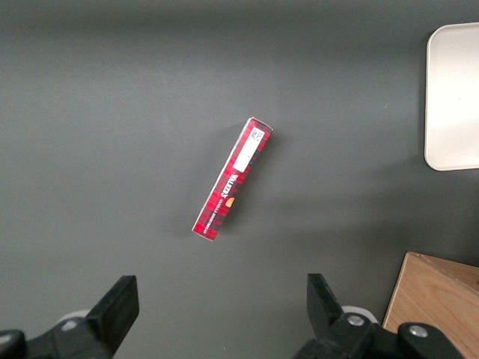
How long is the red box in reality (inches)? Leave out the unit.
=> 8.3
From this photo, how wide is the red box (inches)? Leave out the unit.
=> 1.5
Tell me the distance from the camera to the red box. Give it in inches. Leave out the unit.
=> 17.9
